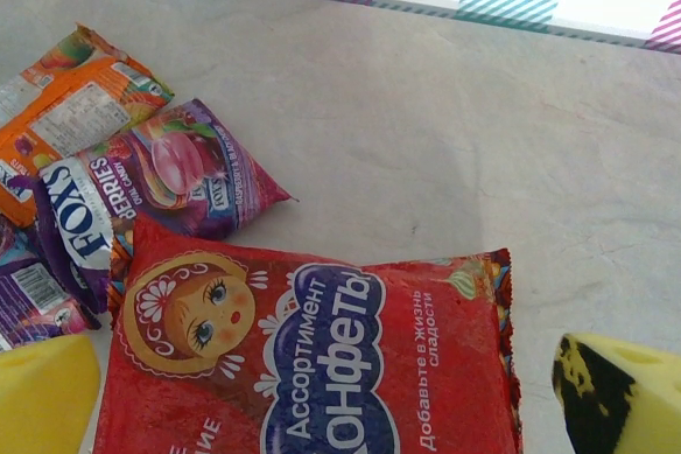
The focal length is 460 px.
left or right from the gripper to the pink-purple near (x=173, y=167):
Left.
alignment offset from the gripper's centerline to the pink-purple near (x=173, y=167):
0.104 m left; 0.058 m down.
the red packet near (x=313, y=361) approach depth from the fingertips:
0.092 m.
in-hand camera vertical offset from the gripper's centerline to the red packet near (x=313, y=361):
0.100 m down.
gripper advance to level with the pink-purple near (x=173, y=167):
0.225 m.
